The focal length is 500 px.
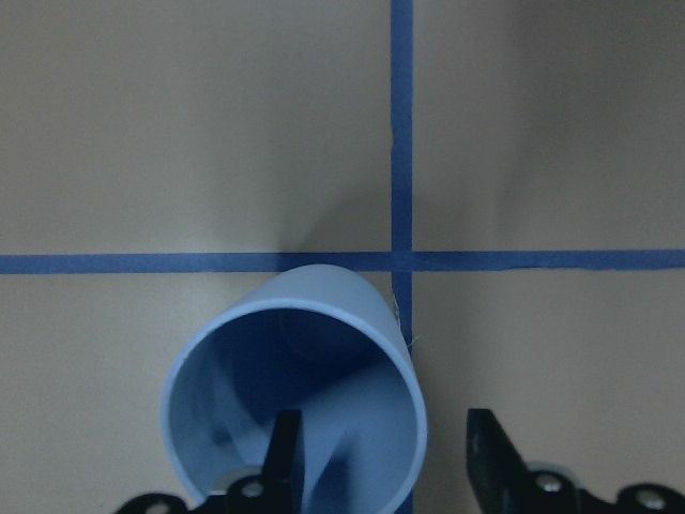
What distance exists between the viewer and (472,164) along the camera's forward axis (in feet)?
0.740

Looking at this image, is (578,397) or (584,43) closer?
(584,43)

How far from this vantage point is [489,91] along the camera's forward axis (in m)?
0.220

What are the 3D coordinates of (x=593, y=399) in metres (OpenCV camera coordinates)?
(0.121, 0.070, 0.242)

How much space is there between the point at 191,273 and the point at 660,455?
0.820 ft

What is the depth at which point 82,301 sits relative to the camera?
9.78 inches

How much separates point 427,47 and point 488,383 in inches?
6.32

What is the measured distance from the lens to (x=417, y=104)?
0.729 feet

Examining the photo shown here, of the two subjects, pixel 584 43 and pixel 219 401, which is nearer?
pixel 219 401

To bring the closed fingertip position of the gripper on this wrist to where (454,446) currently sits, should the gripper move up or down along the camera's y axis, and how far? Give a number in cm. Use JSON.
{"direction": "down", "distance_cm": 3.8}

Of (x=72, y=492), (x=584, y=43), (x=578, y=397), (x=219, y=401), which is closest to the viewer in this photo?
(x=219, y=401)

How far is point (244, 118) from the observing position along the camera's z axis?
0.748 feet

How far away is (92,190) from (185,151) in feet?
0.165

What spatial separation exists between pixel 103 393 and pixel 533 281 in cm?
22.4

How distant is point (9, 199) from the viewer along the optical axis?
0.794 feet

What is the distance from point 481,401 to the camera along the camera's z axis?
0.246 metres

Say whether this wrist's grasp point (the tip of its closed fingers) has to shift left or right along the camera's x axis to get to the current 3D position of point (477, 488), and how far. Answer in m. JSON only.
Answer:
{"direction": "right", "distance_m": 0.025}

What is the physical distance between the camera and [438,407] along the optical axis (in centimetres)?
24.7

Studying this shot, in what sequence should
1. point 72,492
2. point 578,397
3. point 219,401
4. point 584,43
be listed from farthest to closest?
point 72,492 → point 578,397 → point 584,43 → point 219,401

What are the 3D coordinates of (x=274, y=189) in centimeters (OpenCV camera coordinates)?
(-3.4, -3.2, 23.3)

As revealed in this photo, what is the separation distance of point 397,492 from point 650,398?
171 mm

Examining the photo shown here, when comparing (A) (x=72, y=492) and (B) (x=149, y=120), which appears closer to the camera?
(B) (x=149, y=120)

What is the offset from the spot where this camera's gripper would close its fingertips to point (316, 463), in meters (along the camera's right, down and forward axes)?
(-0.022, 0.011, 0.007)

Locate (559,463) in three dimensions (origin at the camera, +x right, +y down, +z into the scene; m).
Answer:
(0.107, 0.104, 0.249)

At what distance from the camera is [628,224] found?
0.226m

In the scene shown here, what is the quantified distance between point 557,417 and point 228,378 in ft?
0.549

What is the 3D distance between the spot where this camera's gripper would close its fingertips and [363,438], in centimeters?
1.3
